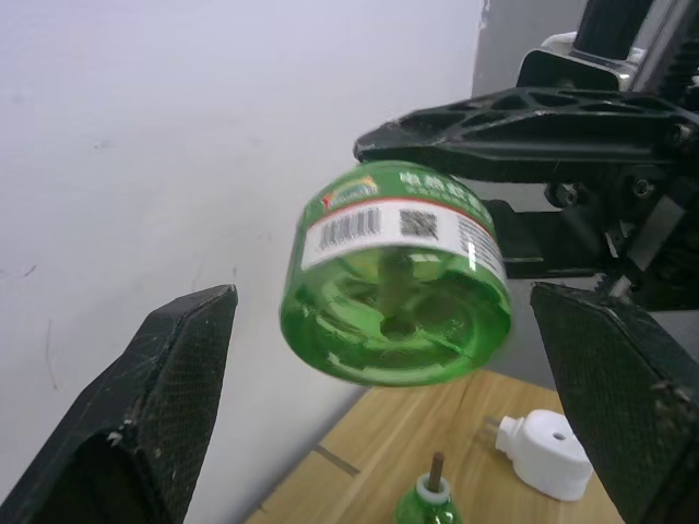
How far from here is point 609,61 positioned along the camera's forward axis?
133mm

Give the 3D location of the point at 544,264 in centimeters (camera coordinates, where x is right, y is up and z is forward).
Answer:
(5.7, -0.1, 12.5)

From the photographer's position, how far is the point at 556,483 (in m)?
0.333

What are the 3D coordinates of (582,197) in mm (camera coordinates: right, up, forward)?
(71, 20, 129)

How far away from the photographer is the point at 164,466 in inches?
2.45

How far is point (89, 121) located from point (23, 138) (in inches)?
1.09

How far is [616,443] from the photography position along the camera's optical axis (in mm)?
68

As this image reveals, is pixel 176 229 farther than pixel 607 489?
Yes

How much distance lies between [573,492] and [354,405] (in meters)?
0.200

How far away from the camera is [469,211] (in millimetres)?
92

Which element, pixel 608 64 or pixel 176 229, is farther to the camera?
pixel 176 229

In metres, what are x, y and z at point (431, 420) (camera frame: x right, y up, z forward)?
(0.081, -0.154, 0.414)

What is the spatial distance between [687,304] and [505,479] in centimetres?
29.7

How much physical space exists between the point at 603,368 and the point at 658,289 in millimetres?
56

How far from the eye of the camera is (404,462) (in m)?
0.363

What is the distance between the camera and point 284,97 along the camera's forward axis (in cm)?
27.3

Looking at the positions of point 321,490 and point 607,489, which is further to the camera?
point 321,490

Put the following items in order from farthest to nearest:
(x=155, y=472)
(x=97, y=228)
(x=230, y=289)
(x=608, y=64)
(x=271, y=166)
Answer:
(x=271, y=166), (x=97, y=228), (x=608, y=64), (x=230, y=289), (x=155, y=472)

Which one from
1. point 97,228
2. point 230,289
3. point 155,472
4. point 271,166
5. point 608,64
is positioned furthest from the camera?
point 271,166

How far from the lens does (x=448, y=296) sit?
0.090 m

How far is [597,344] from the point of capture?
0.076 metres

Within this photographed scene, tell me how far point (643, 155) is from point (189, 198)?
20.1cm

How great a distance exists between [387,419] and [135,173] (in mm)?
316
